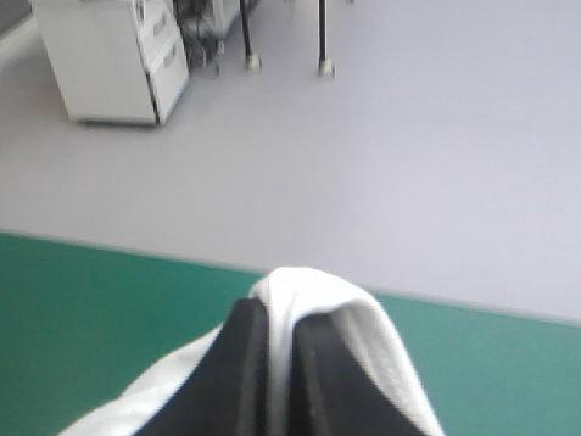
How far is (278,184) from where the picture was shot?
2115 mm

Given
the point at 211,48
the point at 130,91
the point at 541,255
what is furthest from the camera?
the point at 211,48

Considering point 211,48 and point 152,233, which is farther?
point 211,48

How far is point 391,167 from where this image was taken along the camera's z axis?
7.061 ft

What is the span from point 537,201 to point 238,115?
1188 mm

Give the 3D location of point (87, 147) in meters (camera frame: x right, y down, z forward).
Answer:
(-0.806, -0.278, 2.354)

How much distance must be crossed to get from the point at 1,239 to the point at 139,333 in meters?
0.28

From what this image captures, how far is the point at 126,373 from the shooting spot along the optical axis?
2.205ft

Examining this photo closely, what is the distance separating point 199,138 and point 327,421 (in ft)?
7.69

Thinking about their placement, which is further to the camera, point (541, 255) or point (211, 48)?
point (211, 48)

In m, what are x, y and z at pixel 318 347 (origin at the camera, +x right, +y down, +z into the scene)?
(0.004, 0.021, 0.098)

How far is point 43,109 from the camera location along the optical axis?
259.8 cm

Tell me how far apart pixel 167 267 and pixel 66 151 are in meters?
1.75

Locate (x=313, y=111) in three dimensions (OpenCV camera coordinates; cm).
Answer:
(9.6, -44.0, 246.2)

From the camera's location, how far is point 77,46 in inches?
87.79

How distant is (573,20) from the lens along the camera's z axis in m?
2.92

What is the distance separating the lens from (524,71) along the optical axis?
2.60 m

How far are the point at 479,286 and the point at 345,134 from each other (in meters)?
0.85

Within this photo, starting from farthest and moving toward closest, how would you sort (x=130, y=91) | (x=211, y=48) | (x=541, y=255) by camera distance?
(x=211, y=48)
(x=130, y=91)
(x=541, y=255)

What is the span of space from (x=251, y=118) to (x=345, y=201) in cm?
65.0

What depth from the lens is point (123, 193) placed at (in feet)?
6.98

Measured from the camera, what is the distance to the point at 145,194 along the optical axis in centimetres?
211.5

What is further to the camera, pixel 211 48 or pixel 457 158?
pixel 211 48
